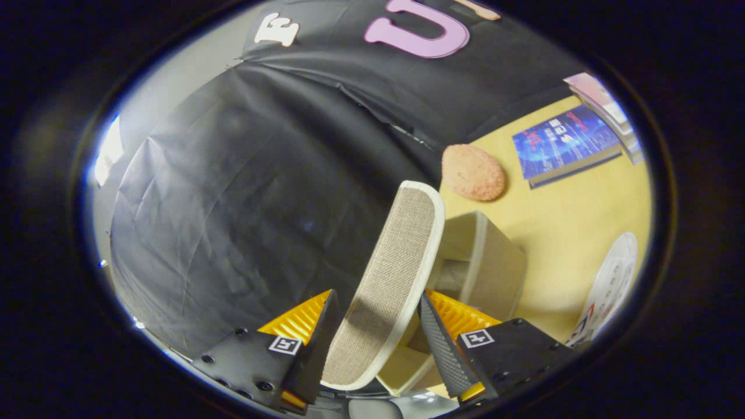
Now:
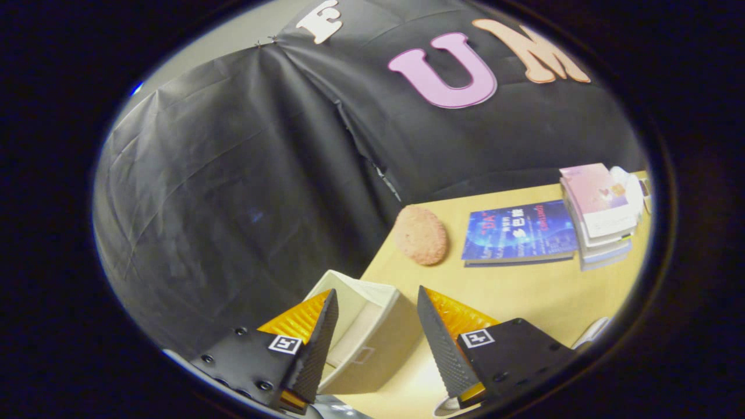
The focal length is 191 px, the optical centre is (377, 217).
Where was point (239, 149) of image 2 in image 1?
[262, 152]
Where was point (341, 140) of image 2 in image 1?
[358, 116]
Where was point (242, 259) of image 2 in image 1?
[300, 252]
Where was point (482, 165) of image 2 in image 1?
[501, 98]
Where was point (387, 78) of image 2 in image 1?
[372, 49]
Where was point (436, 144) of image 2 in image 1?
[449, 91]
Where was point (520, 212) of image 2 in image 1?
[556, 121]
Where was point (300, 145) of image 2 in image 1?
[321, 132]
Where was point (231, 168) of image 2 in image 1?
[261, 170]
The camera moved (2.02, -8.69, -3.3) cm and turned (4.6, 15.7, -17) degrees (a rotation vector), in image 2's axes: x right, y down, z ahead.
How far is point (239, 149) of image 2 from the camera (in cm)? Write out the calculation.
Match in image 1: (262, 152)
Lens distortion: too large to triangulate
Estimated depth ≈ 49.7 cm
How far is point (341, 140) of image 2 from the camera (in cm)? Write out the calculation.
Match in image 1: (358, 116)
Lens distortion: too large to triangulate
Estimated depth ≈ 70.9 cm
